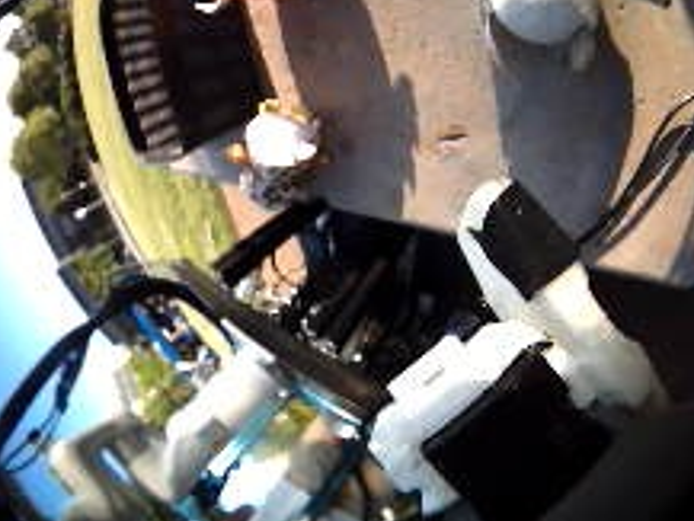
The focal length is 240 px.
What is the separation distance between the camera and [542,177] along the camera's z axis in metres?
0.190

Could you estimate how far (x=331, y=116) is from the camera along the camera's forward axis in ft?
0.862

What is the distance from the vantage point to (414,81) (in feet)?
0.625

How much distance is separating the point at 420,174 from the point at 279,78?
0.223 metres

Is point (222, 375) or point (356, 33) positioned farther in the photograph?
point (222, 375)

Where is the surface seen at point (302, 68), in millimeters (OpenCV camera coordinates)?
(-54, -228, 232)

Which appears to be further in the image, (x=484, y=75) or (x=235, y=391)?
(x=235, y=391)

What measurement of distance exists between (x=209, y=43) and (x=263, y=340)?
1.363ft

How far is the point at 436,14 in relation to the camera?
0.443 ft

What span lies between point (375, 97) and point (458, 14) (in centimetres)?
12.0

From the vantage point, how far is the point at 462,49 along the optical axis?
0.489ft

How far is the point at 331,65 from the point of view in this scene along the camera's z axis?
21.5 cm

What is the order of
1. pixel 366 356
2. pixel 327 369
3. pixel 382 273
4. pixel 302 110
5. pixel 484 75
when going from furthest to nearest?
pixel 366 356, pixel 382 273, pixel 327 369, pixel 302 110, pixel 484 75

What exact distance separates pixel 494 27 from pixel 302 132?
22.5 cm

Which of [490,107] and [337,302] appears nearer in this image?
[490,107]

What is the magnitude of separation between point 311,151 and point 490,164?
189mm

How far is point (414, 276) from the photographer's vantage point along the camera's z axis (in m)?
0.625

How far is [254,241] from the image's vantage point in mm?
472

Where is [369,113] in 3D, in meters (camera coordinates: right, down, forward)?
(0.026, -0.161, 0.237)

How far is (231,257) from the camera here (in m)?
0.442

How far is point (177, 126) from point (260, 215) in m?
1.380

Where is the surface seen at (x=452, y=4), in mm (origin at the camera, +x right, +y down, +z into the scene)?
(95, -210, 123)

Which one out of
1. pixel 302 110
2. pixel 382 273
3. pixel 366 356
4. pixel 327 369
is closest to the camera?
pixel 302 110
